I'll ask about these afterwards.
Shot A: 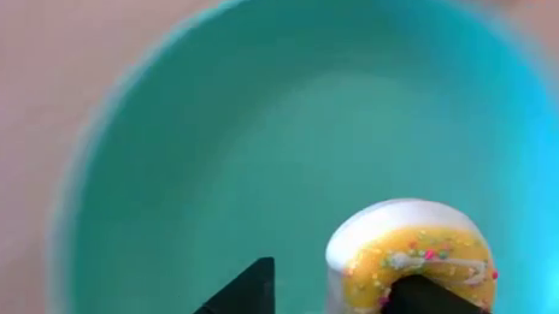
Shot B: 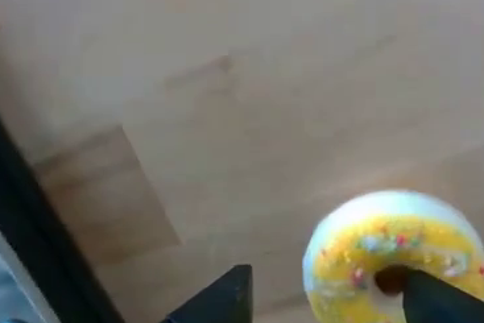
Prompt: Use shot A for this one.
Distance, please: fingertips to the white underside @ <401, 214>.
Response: 1.1 inches

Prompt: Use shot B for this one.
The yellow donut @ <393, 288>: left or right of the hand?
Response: Right

